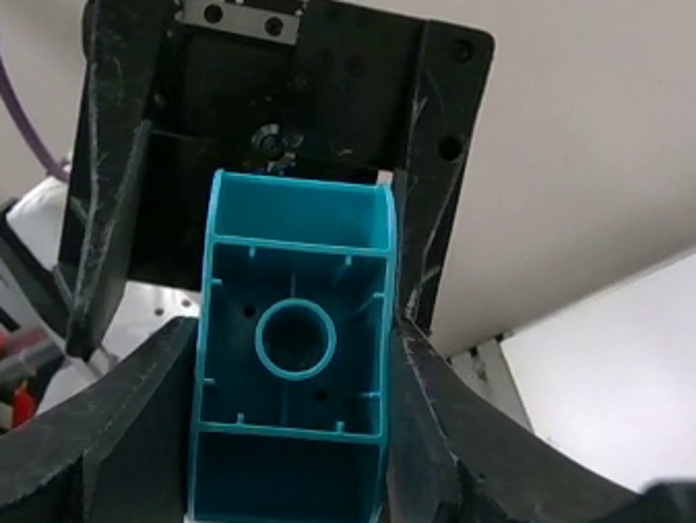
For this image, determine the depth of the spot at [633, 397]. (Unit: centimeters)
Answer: approx. 66.5 centimeters
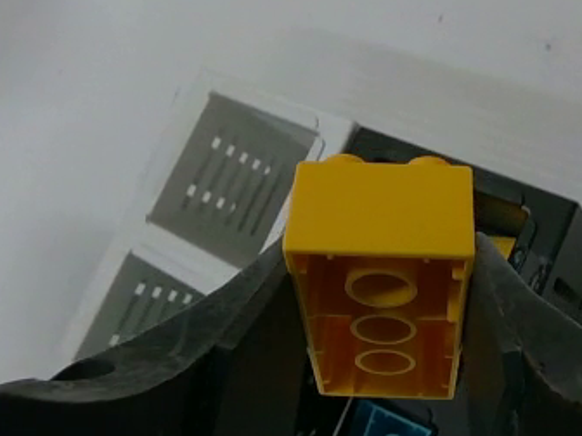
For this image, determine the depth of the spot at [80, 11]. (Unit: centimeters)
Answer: approx. 65.3 centimeters
